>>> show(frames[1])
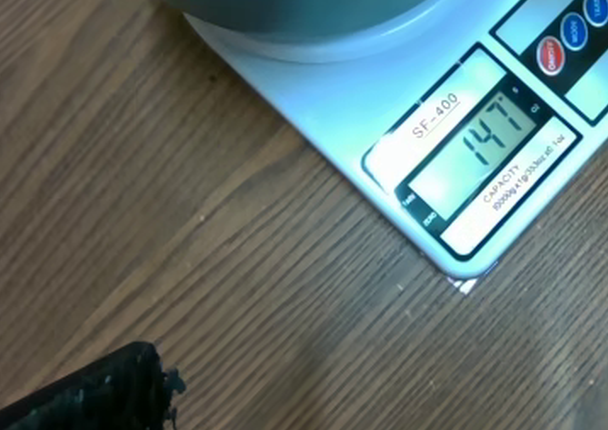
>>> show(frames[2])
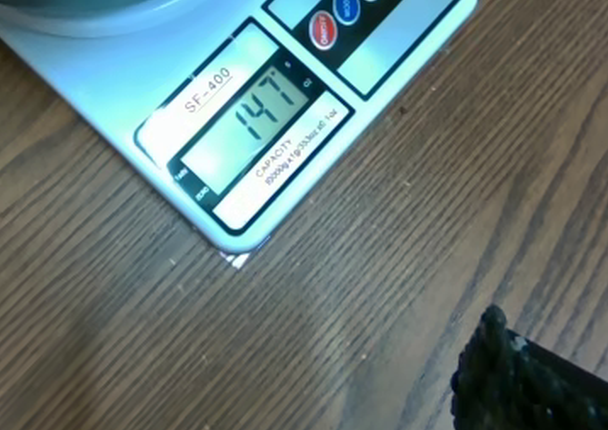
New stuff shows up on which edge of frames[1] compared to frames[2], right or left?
Left.
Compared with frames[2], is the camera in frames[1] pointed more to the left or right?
Left.
